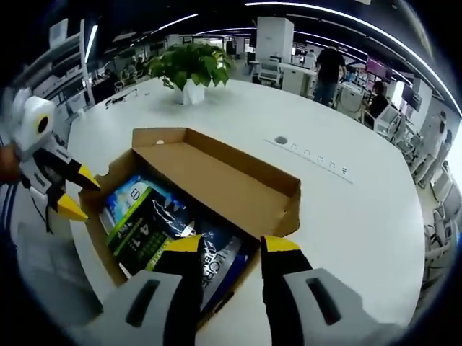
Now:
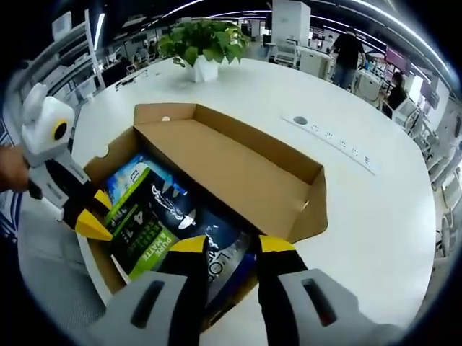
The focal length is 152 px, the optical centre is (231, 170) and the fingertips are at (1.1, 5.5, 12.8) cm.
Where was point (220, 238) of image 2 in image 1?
[217, 242]
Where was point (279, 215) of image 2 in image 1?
[262, 222]
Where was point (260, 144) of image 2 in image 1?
[245, 164]
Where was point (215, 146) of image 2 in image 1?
[206, 168]
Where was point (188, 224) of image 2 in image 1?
[188, 233]
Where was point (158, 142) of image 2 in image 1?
[156, 163]
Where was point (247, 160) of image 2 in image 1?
[235, 178]
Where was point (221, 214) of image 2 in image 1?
[217, 223]
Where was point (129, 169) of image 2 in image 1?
[128, 187]
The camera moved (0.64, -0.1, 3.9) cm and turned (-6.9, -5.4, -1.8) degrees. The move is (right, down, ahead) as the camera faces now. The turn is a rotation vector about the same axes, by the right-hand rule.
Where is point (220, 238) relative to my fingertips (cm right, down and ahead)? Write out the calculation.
Match in image 1: (217, 242)
Lens distortion: too large to triangulate
Estimated depth ≈ 13.1 cm
Right of the camera ≈ -1.0 cm
Down from the camera ≈ 6.4 cm
Offset = (right, down, depth) − fingertips = (-1.0, 6.4, 13.1) − (1.1, 5.5, 12.8) = (-2.1, 0.9, 0.3) cm
If I closed now, would that point be between the fingertips? maybe
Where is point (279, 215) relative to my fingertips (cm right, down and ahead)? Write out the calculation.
Match in image 1: (262, 222)
Lens distortion: small
Corrected for the turn = (262, 222) rotated by (6.9, 5.4, 1.8) degrees = (275, 204)
Parallax in y = 204 − 215 = -11 px
Pixels from centre = 204 − 170 = 34 px
Depth = (focal length × move down − pixels from centre × move ahead) ÷ parallax = (152 × (-0.1) − 34 × 3.9) ÷ (-11) = (-15.2 − 132.6) ÷ (-11) = -147.8 ÷ (-11) = 13.4 cm
Right of the camera ≈ 4.5 cm
Down from the camera ≈ 4.3 cm
Offset = (right, down, depth) − fingertips = (4.5, 4.3, 13.4) − (1.1, 5.5, 12.8) = (3.4, -1.2, 0.6) cm
If I closed now, would that point be between the fingertips? maybe
